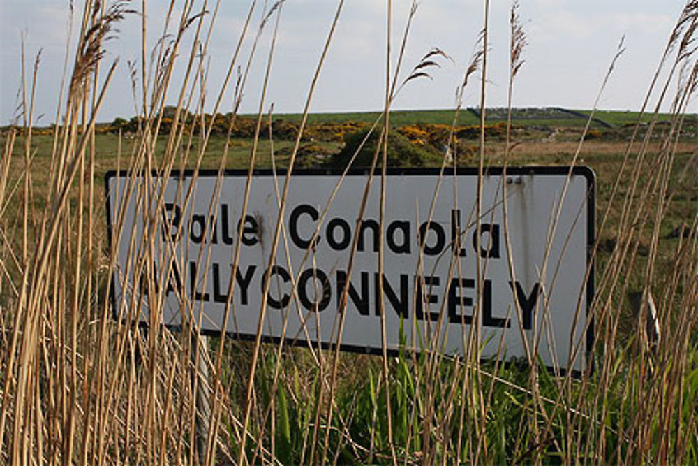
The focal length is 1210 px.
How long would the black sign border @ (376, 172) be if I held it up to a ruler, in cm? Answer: My estimate is 137 cm.
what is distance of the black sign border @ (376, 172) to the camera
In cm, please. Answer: Somewhere near 362 cm.
